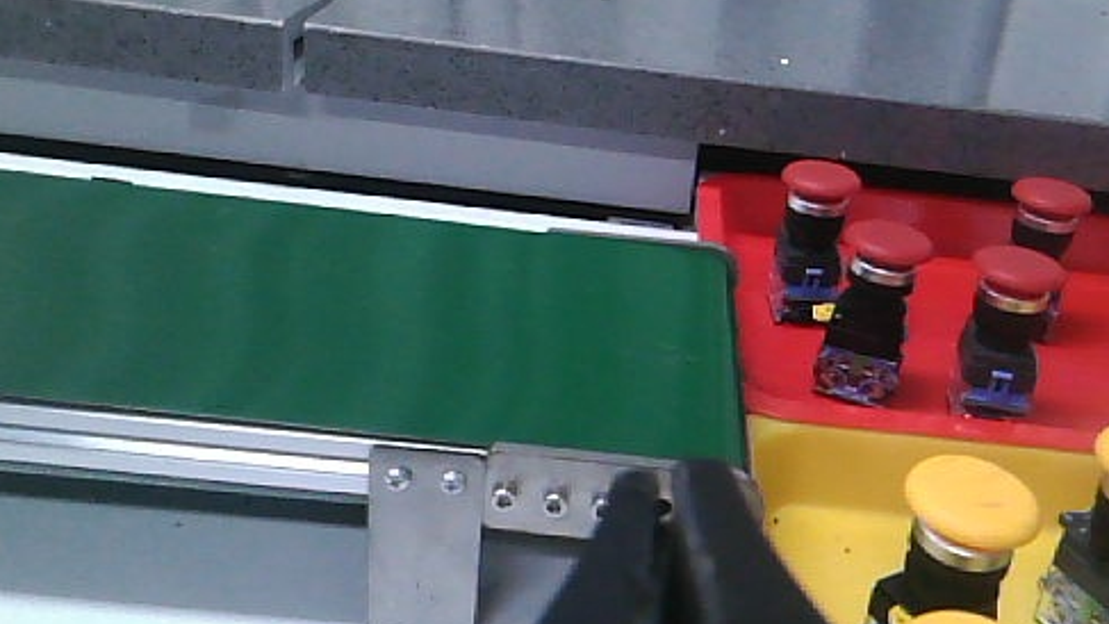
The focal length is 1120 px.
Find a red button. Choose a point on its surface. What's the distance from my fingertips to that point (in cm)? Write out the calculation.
Where the fingertips would meet: at (693, 554), depth ≈ 11.7 cm
Red button: at (820, 181), depth ≈ 52.9 cm
Ahead = object depth − fingertip depth = 52.9 − 11.7 = 41.2 cm
Right of the fingertips ≈ 7.1 cm
Down from the fingertips ≈ -6.3 cm
Total distance = √(ahead² + right² + down²) = √(41.2² + 7.1² + (-6.3)²) = 42.3 cm
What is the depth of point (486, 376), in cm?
35.6
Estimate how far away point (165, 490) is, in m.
0.396
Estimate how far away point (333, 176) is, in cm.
64.8
